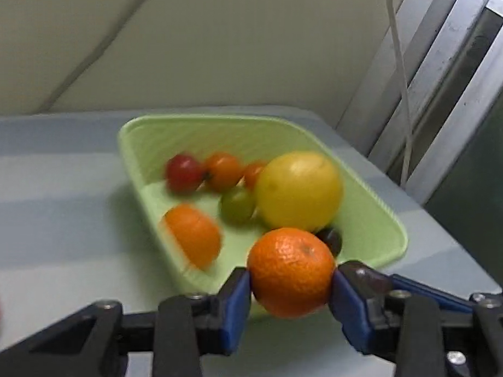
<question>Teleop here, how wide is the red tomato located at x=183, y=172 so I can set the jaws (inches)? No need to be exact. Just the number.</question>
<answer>1</answer>
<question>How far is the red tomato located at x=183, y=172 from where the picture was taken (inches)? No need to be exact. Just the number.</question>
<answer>12</answer>
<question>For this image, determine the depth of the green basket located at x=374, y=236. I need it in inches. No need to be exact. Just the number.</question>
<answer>12</answer>
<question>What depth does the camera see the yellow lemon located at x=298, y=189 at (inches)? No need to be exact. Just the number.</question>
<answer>11</answer>
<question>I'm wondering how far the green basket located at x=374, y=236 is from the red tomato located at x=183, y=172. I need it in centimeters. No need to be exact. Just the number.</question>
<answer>15</answer>
